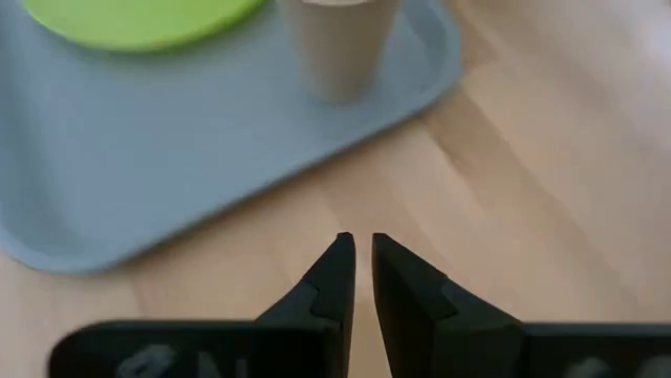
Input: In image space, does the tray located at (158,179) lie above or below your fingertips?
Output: above
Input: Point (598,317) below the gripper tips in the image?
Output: yes
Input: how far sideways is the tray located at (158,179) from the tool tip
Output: left by 134 mm
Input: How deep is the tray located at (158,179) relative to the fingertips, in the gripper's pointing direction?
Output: 128 mm
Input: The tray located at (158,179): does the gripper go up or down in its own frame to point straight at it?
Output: down
